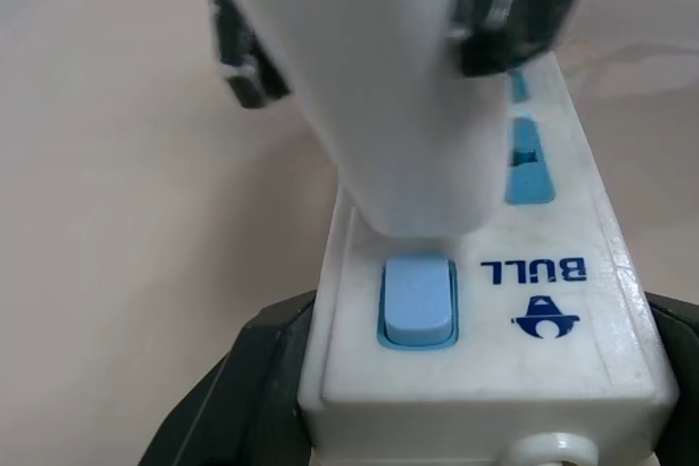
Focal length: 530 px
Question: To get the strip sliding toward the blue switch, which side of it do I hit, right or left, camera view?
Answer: right

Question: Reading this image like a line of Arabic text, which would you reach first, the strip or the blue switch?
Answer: the strip

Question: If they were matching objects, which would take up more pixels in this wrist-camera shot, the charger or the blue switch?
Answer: the charger

